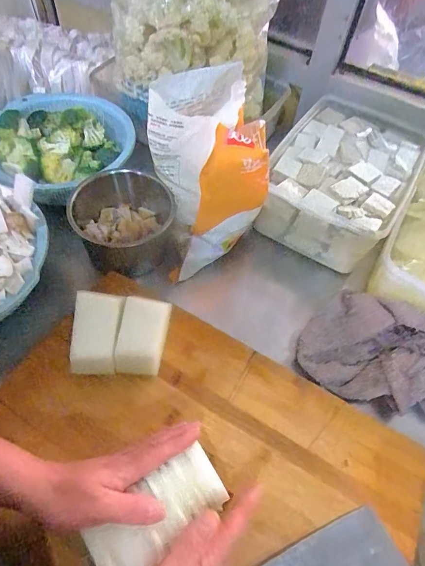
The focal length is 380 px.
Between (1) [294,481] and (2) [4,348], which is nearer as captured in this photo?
(1) [294,481]

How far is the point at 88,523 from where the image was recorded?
11.85 inches

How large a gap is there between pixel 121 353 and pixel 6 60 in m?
0.757

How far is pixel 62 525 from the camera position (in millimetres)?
295

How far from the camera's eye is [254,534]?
36.9 centimetres

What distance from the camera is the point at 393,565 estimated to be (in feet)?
1.189

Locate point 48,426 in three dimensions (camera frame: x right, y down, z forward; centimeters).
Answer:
(-17.3, 15.1, 40.4)

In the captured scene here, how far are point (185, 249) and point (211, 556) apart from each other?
0.345 metres

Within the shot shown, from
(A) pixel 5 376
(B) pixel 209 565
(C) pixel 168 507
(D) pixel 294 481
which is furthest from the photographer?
(A) pixel 5 376

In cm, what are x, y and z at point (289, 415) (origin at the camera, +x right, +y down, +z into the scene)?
(8.5, 14.7, 43.3)

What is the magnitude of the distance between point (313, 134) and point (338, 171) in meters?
0.086

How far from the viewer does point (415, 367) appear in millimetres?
462

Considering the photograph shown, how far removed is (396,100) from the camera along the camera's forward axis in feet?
2.102

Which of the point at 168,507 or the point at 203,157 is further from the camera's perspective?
the point at 203,157

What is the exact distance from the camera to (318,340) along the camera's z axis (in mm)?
494

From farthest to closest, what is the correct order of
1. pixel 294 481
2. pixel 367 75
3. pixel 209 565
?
pixel 367 75 > pixel 294 481 > pixel 209 565

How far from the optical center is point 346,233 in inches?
19.72

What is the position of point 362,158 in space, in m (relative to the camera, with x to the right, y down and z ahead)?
(0.230, -0.191, 0.588)

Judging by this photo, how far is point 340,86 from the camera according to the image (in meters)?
0.654

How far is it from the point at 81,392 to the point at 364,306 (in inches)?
14.13

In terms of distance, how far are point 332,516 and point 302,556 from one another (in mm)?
48

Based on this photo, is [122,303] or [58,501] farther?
[122,303]

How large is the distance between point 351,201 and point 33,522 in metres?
0.509
